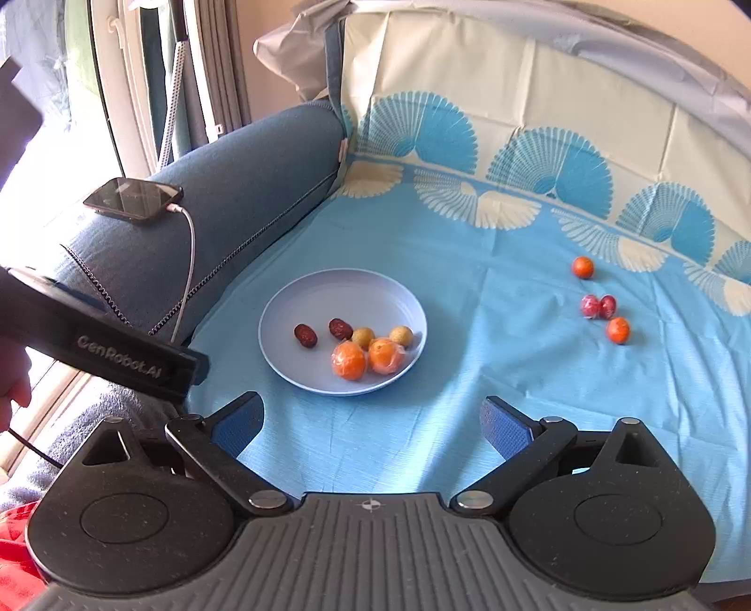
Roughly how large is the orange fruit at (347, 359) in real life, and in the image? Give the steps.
Physical span ≈ 3.9 cm
Edges: (332, 352), (365, 368)
Span in pixels = √((365 - 332)² + (368 - 352)²) = 37 px
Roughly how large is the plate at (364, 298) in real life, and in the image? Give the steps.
Physical span ≈ 19.7 cm
Edges: (258, 332), (426, 332)
Span in pixels = 426 - 258 = 168 px
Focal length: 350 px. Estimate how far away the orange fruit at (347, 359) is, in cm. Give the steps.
Distance = focal length · physical span / span in pixels = 350 · 3.9 / 37 = 36.9 cm
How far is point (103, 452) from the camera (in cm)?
6.6
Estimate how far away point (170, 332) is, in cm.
37.7
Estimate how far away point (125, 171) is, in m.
0.898
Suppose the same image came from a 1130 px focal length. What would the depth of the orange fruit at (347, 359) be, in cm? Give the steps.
Distance = focal length · physical span / span in pixels = 1130 · 3.9 / 37 = 119.1 cm
